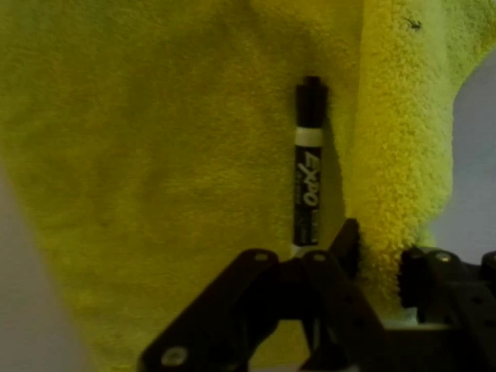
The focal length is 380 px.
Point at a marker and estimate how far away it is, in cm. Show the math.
Position in the image: (312, 91)
Opposite edges: (295, 165), (320, 166)
Apparent size = √((320 − 295)² + (166 − 165)²) = 25 px
Physical size ≈ 1.4 cm
Distance = focal length × physical size / apparent size = 380 × 1.4 / 25 = 21.3 cm
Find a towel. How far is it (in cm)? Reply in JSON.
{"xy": [133, 92], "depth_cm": 23.4}
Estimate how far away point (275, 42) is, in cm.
21.4
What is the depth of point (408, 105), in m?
0.15
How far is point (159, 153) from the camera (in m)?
0.25
